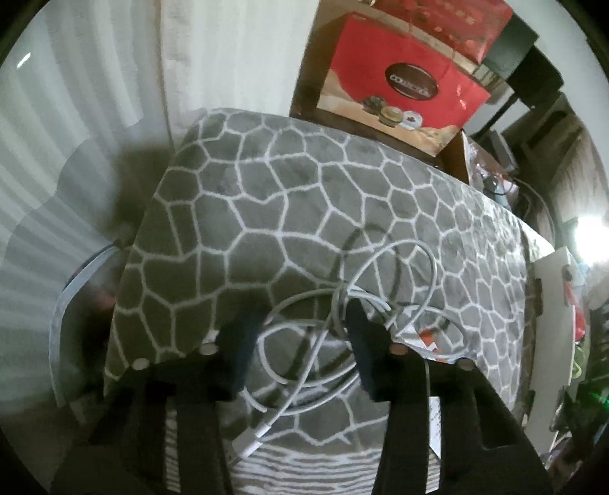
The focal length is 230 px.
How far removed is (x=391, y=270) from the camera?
147 mm

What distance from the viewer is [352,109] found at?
44.2 centimetres

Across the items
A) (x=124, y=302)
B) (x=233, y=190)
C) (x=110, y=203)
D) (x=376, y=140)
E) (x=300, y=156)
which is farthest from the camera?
(x=376, y=140)

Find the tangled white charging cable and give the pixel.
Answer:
(335, 312)

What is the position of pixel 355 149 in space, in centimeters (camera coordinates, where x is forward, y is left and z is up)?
(17.8, -4.3, 7.9)

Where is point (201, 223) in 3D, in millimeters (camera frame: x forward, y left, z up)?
(132, 61, 14)

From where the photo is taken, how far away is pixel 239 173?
14.9 centimetres

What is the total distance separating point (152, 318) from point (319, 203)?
0.413 ft

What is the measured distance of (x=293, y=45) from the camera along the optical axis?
22.9 centimetres

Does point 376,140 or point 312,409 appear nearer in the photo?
point 312,409

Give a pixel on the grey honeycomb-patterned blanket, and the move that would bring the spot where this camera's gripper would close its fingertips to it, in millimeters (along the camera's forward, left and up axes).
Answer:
(267,198), offset (16, 22, 65)

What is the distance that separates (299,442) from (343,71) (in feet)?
1.72

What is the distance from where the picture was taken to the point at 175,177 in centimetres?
13.9

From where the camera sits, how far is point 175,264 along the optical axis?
0.12 m

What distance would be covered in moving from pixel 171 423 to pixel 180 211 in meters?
0.13

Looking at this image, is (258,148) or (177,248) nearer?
(177,248)

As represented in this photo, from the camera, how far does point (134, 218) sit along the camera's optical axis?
26.0 centimetres

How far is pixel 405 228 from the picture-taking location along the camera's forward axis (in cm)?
16.2

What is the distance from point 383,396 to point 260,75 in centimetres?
33.3
